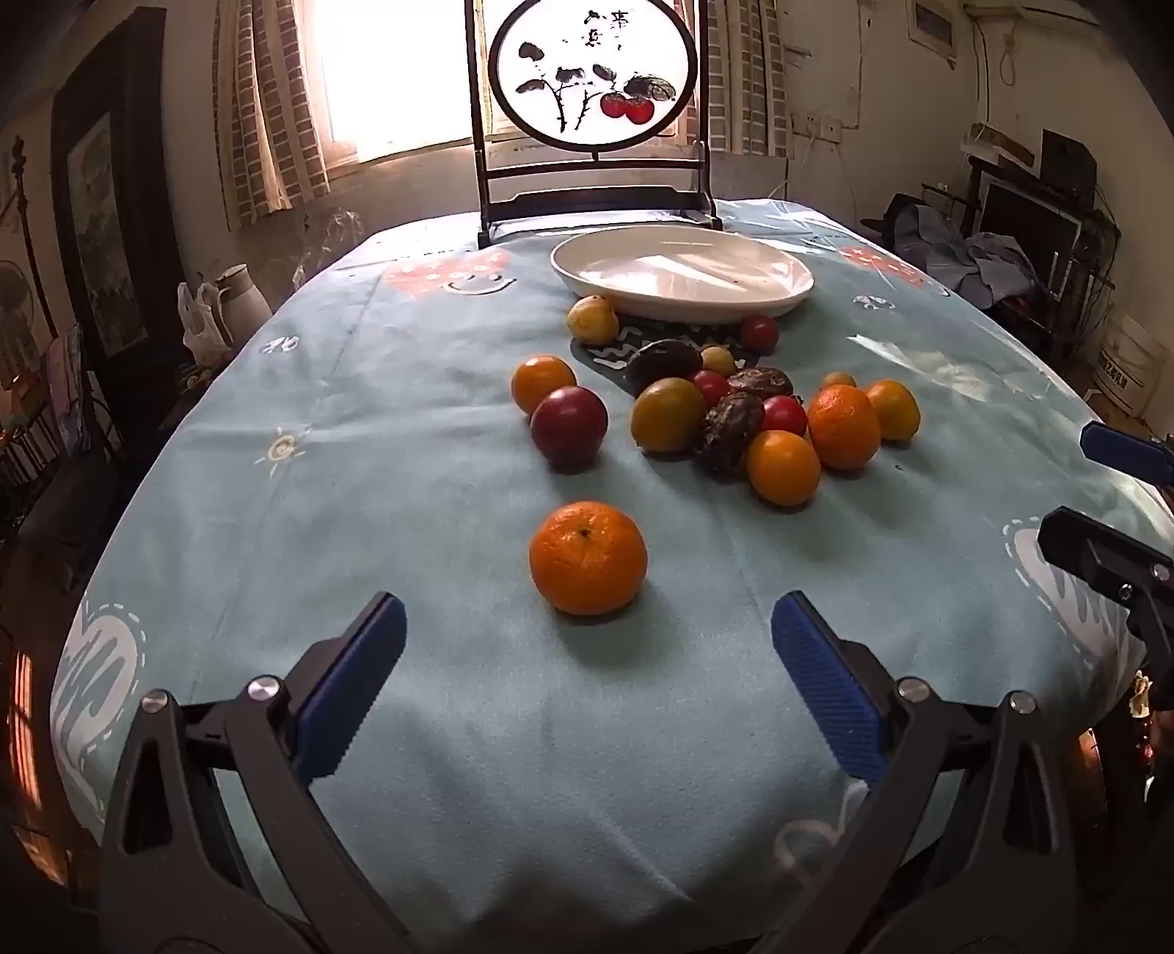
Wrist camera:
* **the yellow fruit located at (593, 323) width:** 3.6 centimetres
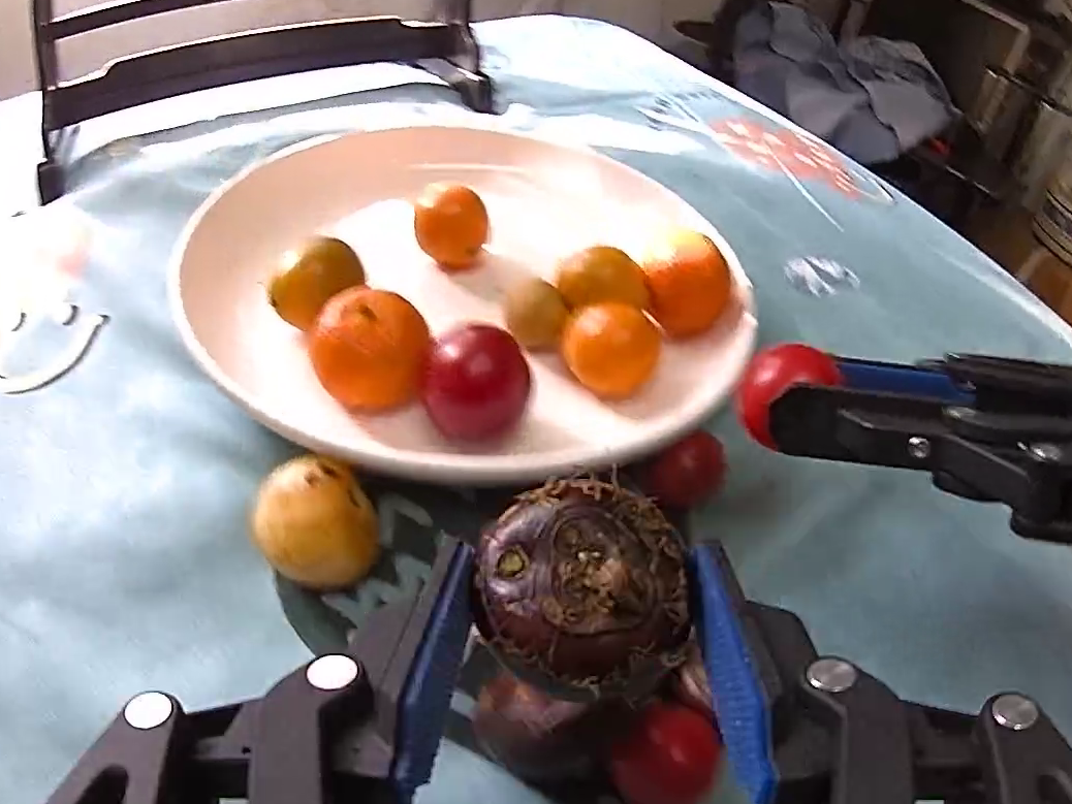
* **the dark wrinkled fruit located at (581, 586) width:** 3.7 centimetres
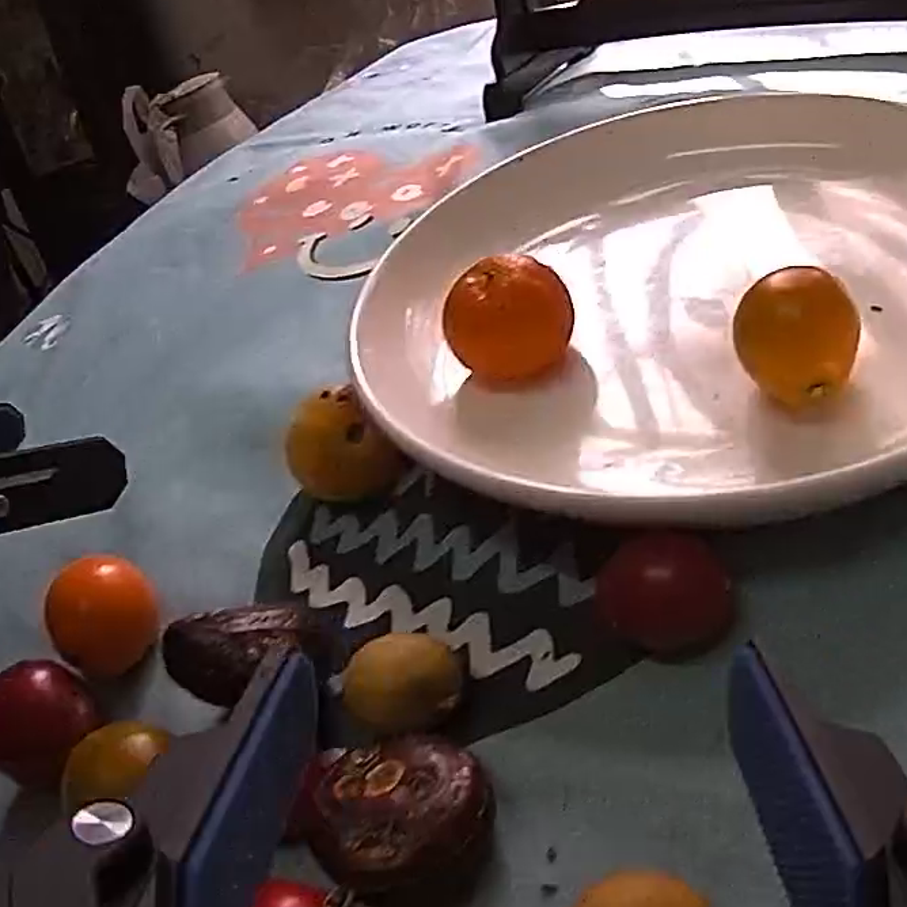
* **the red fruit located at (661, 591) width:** 3.2 centimetres
